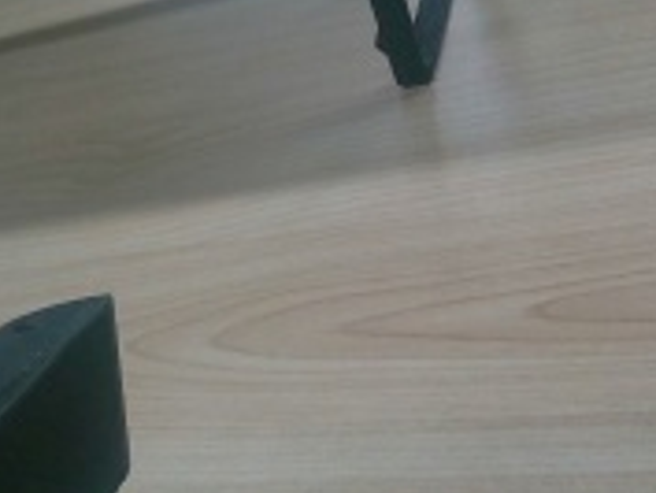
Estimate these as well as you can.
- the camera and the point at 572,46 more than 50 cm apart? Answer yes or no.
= No.
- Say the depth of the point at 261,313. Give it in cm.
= 22.2
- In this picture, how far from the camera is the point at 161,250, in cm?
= 26.5
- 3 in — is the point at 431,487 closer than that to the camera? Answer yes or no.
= No.
